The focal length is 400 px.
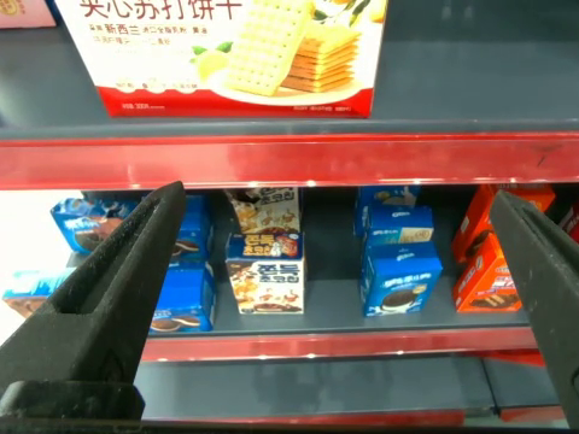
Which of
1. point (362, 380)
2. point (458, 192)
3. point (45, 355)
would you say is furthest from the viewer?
point (362, 380)

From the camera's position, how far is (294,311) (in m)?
0.635

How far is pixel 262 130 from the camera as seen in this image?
0.313 metres

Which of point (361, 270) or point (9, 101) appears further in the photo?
point (361, 270)

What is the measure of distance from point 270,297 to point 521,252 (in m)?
0.516

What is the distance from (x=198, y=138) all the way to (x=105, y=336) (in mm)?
251

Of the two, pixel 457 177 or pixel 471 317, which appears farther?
pixel 471 317

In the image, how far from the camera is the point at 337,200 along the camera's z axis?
0.765m

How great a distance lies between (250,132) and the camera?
31.3 centimetres

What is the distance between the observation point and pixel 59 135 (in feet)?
1.053

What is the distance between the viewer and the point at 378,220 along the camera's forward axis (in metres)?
0.593

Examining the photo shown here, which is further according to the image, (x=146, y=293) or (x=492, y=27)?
(x=492, y=27)

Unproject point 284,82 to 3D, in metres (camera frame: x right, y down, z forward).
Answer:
(-0.004, -0.098, 0.290)

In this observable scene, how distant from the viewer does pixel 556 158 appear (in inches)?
12.05

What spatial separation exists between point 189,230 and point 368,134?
38.3 centimetres

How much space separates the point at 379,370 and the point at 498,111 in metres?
0.730

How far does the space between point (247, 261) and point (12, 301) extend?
2.272 feet

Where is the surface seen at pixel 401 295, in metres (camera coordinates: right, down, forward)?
(0.169, 0.120, 0.592)

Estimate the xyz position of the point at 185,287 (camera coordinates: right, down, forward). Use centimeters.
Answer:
(-15.3, 10.4, 59.1)

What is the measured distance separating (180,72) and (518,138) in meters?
0.258

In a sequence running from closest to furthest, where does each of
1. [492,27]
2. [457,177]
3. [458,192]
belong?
[457,177], [492,27], [458,192]

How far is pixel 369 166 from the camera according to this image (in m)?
0.320

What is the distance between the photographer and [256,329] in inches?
24.82
